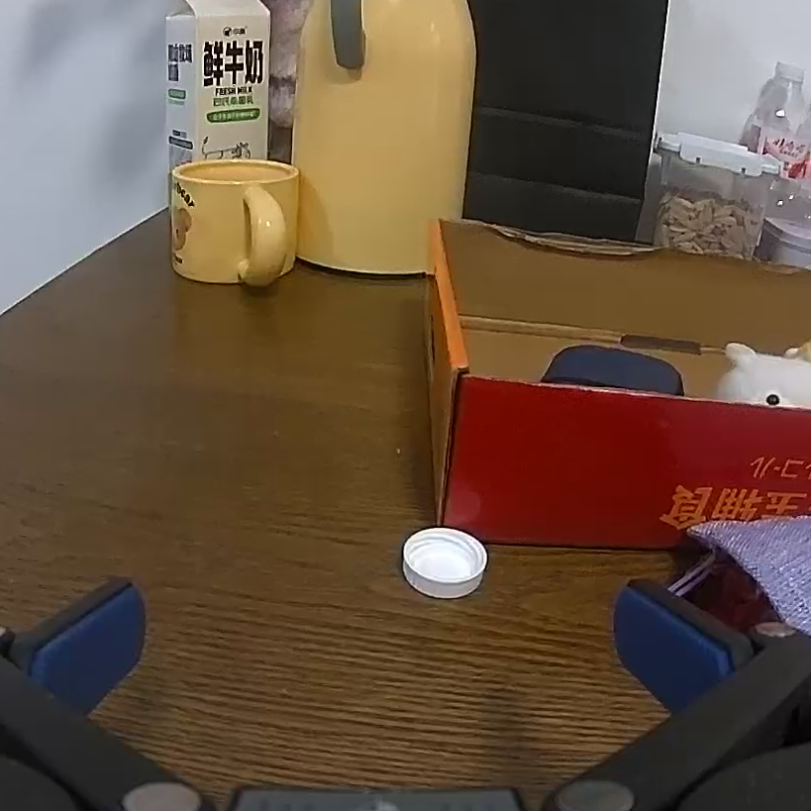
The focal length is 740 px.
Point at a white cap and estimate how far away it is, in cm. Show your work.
Position in the image: (444, 562)
Edge pixels: (402, 563), (486, 563)
Apparent span = 486 − 402 = 84 px
Real span ≈ 3.0 cm
Depth = focal length × real span ÷ apparent span = 740 × 3.0 ÷ 84 = 26.4 cm
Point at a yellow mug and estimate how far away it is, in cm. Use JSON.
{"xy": [235, 209], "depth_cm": 49.0}
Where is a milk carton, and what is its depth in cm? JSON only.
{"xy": [218, 31], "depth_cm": 55.6}
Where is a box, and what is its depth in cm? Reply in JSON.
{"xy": [532, 463], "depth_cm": 25.9}
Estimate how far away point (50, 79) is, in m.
0.76
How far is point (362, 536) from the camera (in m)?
0.28
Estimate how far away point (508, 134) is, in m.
0.63
